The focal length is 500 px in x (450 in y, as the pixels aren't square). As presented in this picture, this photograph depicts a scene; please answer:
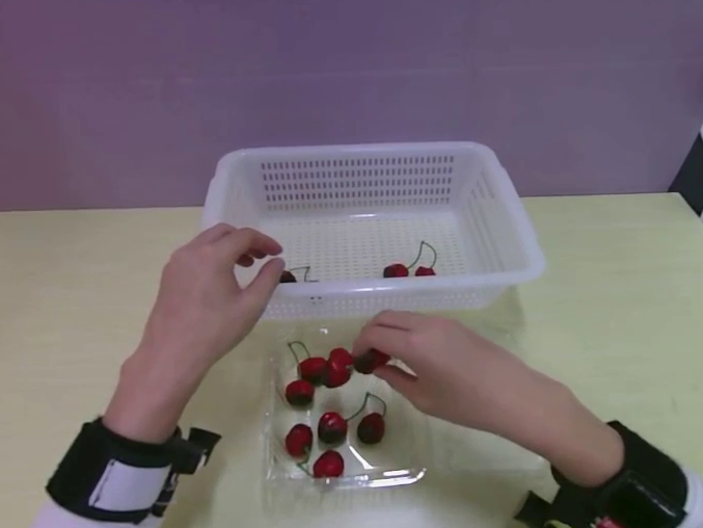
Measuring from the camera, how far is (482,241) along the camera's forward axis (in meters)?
0.610

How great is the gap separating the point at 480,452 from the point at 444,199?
1.247ft

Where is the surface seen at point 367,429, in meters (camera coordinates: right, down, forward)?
(0.015, 0.165, 0.448)

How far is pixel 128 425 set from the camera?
0.325 meters

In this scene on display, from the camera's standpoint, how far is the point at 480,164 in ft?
2.027

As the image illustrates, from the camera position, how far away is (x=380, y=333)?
0.361 metres

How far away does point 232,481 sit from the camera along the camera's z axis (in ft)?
1.433

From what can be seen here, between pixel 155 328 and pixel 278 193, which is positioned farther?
pixel 278 193

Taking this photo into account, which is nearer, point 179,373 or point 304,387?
point 179,373

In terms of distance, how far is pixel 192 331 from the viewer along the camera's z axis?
13.48 inches

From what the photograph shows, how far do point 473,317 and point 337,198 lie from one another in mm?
258

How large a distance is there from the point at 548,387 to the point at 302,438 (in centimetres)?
22.4

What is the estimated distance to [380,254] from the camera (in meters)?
0.633

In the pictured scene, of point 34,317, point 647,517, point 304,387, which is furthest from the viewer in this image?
point 34,317

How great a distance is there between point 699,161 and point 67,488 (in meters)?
0.810

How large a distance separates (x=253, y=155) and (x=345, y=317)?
0.257 metres

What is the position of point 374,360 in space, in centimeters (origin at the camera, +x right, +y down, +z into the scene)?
(1.9, 8.4, 39.2)

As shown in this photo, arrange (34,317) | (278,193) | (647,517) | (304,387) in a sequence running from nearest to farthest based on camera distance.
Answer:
1. (647,517)
2. (304,387)
3. (34,317)
4. (278,193)

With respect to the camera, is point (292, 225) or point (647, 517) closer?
point (647, 517)

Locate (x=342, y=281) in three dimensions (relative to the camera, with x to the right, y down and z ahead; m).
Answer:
(-0.011, 0.023, 0.588)

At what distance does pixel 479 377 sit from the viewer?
12.71 inches

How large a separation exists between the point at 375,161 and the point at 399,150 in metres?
0.035

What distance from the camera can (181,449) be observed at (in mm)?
349
